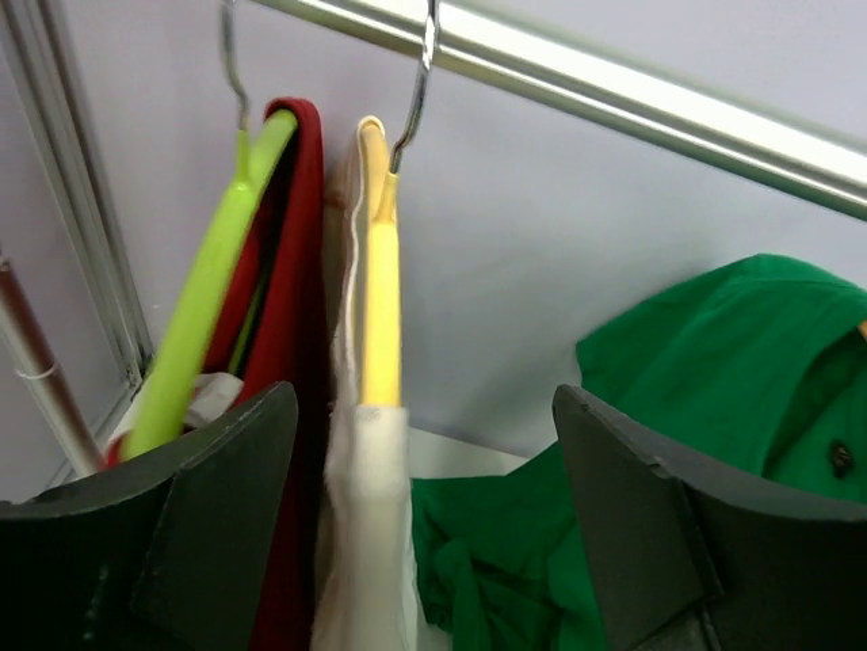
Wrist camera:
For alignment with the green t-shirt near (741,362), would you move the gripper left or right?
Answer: Right
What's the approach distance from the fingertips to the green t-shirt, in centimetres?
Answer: Approx. 11.2 cm
